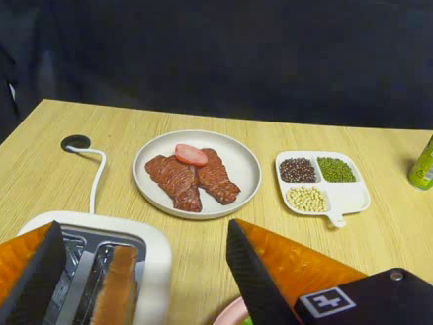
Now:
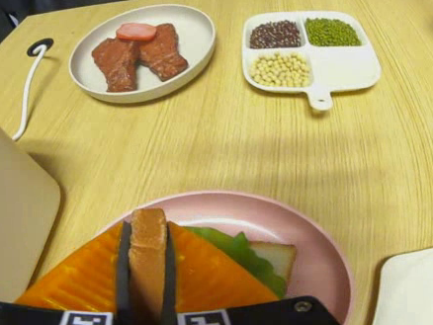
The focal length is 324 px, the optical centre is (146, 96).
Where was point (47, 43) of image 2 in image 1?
[82, 141]
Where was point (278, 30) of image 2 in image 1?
[299, 166]
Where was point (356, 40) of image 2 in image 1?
[353, 176]
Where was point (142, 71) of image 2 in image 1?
[202, 193]
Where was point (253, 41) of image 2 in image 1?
[283, 175]
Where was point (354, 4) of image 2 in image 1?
[345, 143]
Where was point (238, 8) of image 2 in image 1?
[262, 140]
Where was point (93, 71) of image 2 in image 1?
[151, 184]
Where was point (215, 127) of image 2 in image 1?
hidden
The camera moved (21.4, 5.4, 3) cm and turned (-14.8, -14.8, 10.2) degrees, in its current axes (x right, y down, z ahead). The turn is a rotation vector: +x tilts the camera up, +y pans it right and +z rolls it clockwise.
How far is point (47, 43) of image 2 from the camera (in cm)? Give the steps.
Match in image 1: (82, 141)
Lens distortion: too large to triangulate
Depth by eye ≈ 54.4 cm
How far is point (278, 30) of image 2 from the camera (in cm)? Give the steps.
Match in image 1: (299, 166)
Lens distortion: too large to triangulate
Depth by eye ≈ 39.6 cm
